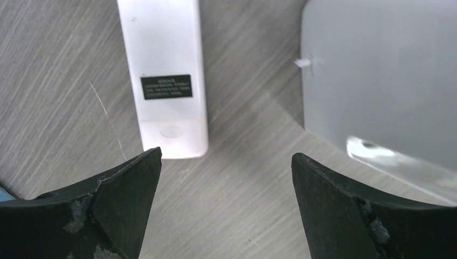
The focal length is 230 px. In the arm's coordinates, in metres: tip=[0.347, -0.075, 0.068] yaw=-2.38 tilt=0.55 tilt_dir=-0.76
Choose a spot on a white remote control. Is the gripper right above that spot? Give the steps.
White remote control: at (160, 21)
Going straight down, the gripper lands at: (228, 128)
Offset right in the picture ≈ -0.047 m
Offset up in the picture ≈ 0.083 m
Picture right, in the arm's axes = (cos(yaw), sin(yaw)) = (cos(-2.38), sin(-2.38)) = (-0.724, -0.690)
Picture up, in the arm's axes = (-sin(yaw), cos(yaw)) = (0.690, -0.724)
Move = offset right · picture right + offset up · picture up = -0.047 · (-0.724, -0.690) + 0.083 · (0.690, -0.724) = (0.091, -0.028) m
Target = tip + move = (0.347, -0.075) + (0.091, -0.028) = (0.438, -0.103) m
Length of the move = √(0.091² + (-0.028)²) = 0.095 m
Lined up (within 0.02 m)? 0.095 ≥ 0.02, so no
